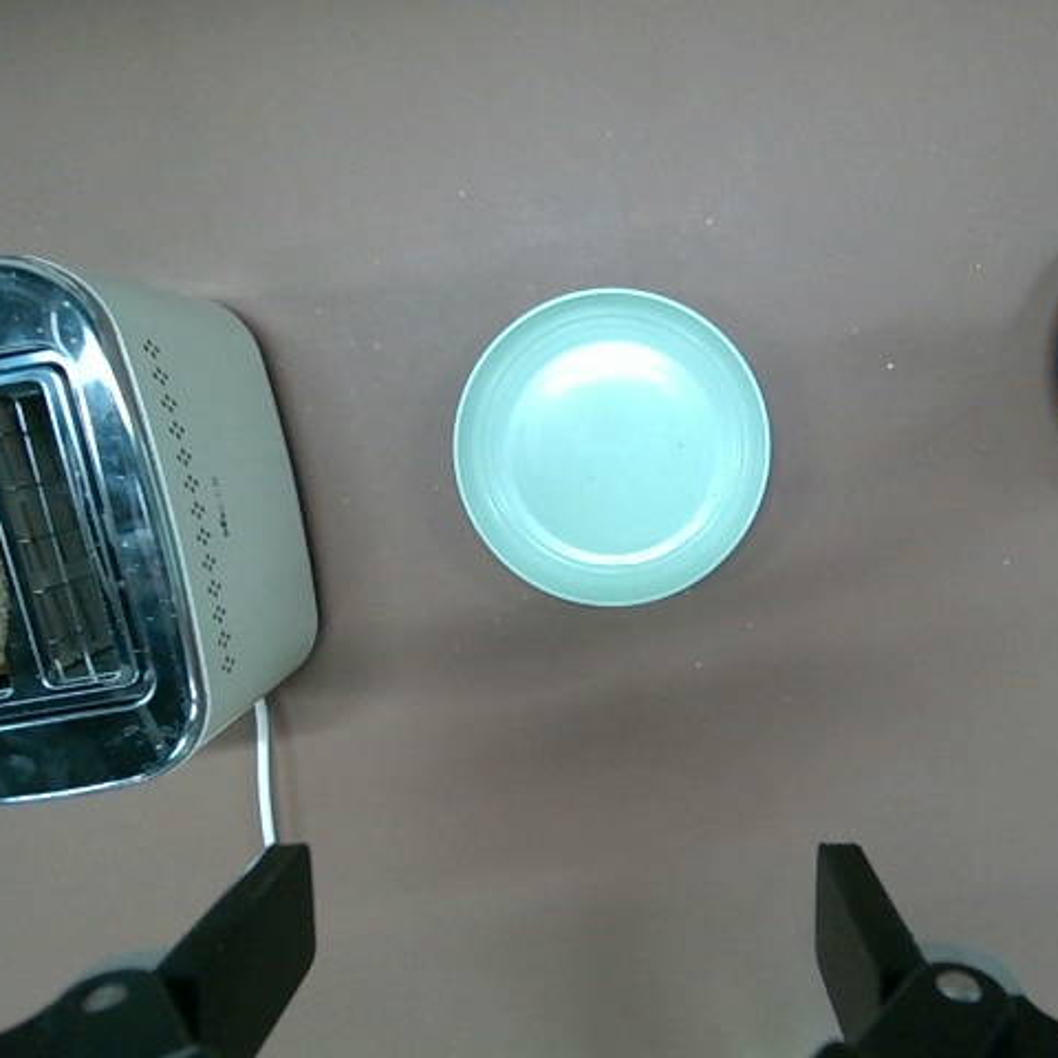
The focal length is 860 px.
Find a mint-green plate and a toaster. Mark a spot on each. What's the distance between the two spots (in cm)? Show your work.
Mint-green plate: at (611, 435), depth ≈ 55.5 cm
Toaster: at (98, 408), depth ≈ 37.6 cm
Gap across the image ≈ 22.6 cm
Depth gap = 55.5 - 37.6 = 17.9 cm
Straight-line distance = sqrt(gap across the image^2 + depth gap^2) = sqrt(22.6^2 + 17.9^2) = 28.8 cm
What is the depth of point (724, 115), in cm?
53.0
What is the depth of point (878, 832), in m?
0.61
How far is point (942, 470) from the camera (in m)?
0.57
